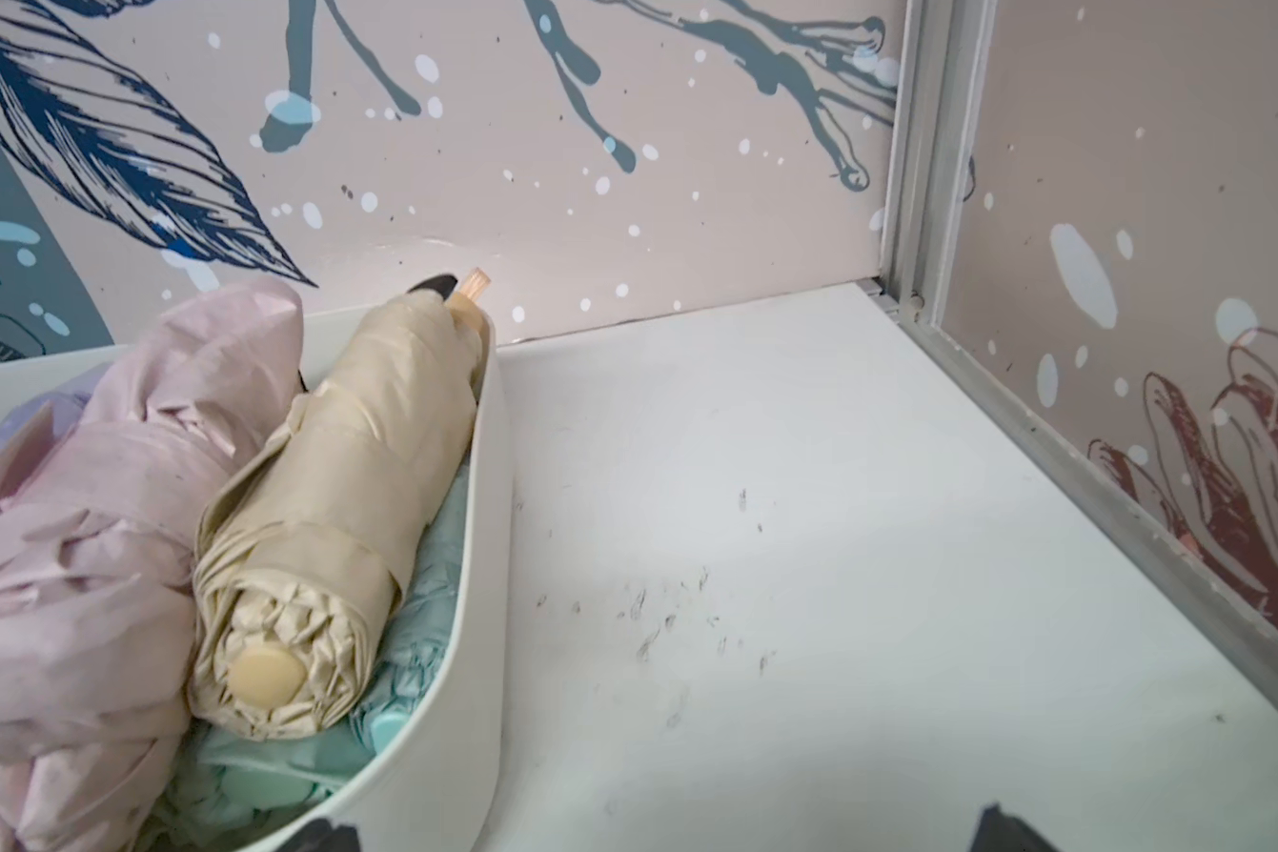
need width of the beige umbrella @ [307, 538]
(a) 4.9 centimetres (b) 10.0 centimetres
a
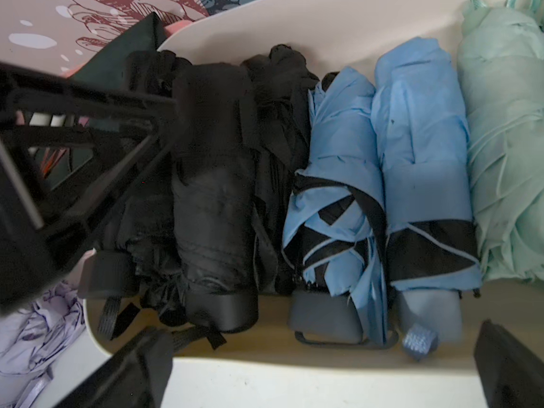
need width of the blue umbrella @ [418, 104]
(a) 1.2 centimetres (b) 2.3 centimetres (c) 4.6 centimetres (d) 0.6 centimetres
c
